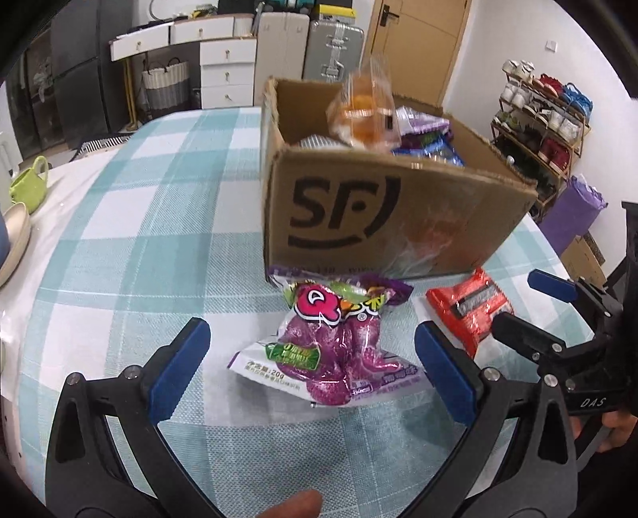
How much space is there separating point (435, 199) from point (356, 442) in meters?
0.18

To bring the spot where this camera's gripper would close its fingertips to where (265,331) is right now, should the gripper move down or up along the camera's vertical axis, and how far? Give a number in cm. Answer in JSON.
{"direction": "down", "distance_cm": 2.9}

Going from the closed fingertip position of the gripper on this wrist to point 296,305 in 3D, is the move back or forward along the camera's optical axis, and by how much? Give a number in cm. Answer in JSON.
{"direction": "forward", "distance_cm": 3.6}

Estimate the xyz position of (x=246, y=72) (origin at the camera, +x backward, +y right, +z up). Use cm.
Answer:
(-161.4, -55.0, 150.4)

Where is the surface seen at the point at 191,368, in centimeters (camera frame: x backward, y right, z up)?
(-8.6, -5.0, -4.9)

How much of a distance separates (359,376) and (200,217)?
0.23 m

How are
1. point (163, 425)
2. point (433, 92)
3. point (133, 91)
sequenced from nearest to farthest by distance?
1. point (163, 425)
2. point (133, 91)
3. point (433, 92)

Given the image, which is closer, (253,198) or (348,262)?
(348,262)

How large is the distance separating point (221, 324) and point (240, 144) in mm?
323

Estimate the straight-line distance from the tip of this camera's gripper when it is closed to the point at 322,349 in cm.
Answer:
3.2

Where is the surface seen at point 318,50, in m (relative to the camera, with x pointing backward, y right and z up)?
(-1.576, 0.051, 1.714)

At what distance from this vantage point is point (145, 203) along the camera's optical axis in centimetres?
26.5

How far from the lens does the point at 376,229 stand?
17.6cm

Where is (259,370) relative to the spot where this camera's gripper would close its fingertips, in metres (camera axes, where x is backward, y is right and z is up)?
(-0.006, -0.032, -0.038)

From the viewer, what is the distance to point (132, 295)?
18.3cm

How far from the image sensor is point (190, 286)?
0.20m

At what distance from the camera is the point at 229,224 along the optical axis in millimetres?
261

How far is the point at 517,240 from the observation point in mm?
320

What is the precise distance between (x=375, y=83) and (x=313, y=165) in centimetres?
8.2

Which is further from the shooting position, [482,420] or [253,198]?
[253,198]

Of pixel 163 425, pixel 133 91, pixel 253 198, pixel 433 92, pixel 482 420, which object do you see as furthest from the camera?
pixel 433 92

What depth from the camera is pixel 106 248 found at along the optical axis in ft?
0.69

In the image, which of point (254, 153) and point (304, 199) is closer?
point (304, 199)

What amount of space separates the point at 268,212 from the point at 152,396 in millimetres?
123

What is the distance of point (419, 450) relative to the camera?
127 millimetres

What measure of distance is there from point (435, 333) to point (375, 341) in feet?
0.21

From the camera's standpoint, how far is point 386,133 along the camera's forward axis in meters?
0.15
